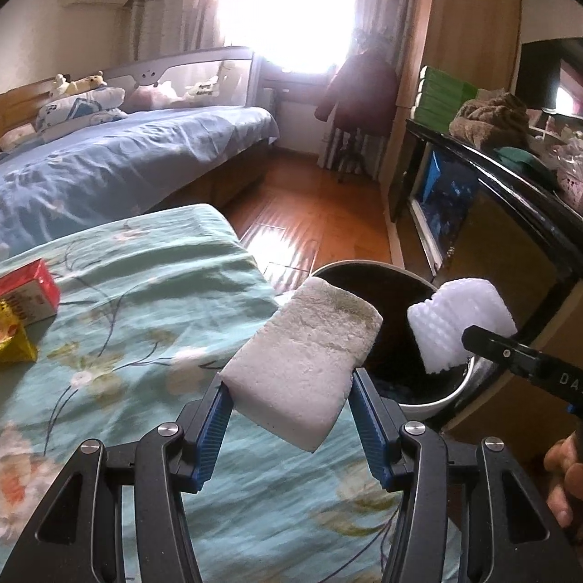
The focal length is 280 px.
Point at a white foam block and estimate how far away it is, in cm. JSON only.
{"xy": [288, 379], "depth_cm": 10.5}
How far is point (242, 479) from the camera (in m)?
0.136
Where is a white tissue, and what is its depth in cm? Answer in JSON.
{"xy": [462, 303], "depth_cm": 17.0}
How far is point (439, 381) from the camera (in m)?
0.281
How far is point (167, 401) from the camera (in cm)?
16.3
